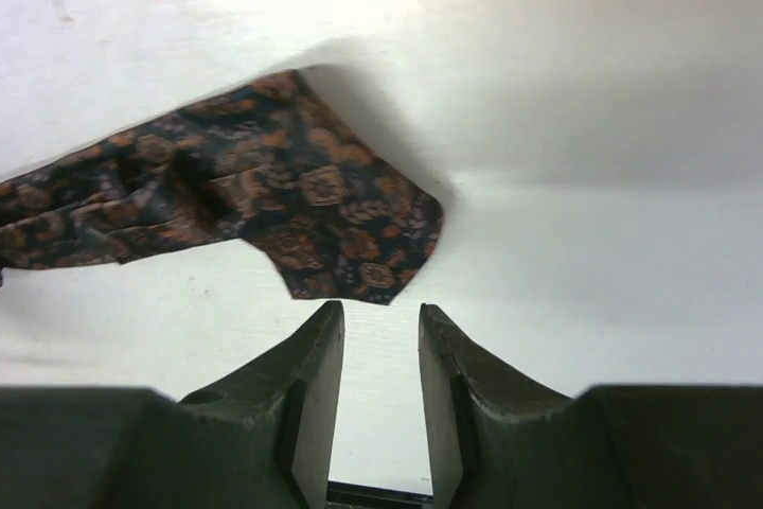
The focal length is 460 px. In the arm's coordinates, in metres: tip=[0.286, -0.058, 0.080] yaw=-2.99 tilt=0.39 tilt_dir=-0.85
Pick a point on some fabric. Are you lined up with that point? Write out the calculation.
Fabric: pixel (247, 167)
Spot straight below the gripper: (405, 240)
Offset right in the image: about -0.071 m
Offset up in the image: about 0.023 m
Image right, in the arm's axes = (cos(yaw), sin(yaw)) = (cos(-2.99), sin(-2.99)) = (-0.989, -0.151)
Image up, in the arm's axes = (-sin(yaw), cos(yaw)) = (0.151, -0.989)
Move = offset right * image right + offset up * image up = -0.071 * (-0.989, -0.151) + 0.023 * (0.151, -0.989) = (0.074, -0.012) m
Target = tip + move = (0.286, -0.058) + (0.074, -0.012) = (0.360, -0.070) m
Distance to move = sqrt(0.074^2 + (-0.012)^2) = 0.075 m
Lined up (within 0.02 m)? 0.075 >= 0.02, so no
